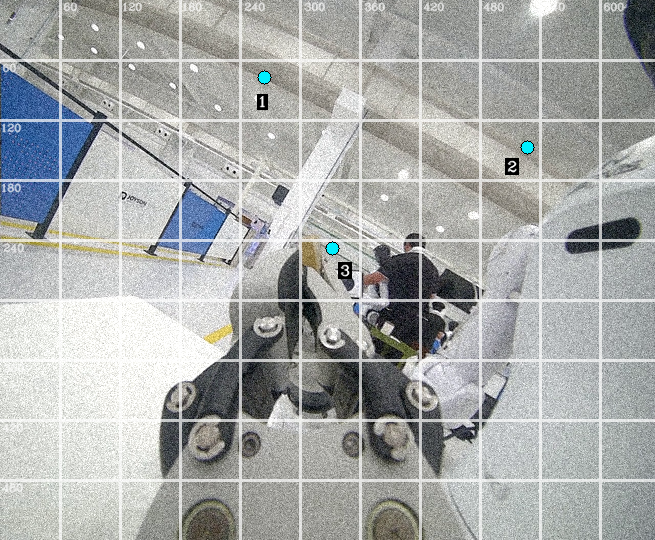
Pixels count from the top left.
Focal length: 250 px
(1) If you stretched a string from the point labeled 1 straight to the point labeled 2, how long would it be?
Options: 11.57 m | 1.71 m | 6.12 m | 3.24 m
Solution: 6.12 m
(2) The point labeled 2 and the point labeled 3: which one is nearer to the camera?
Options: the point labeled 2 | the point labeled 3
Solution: the point labeled 2
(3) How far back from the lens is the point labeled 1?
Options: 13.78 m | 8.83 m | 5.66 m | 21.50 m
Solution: 5.66 m
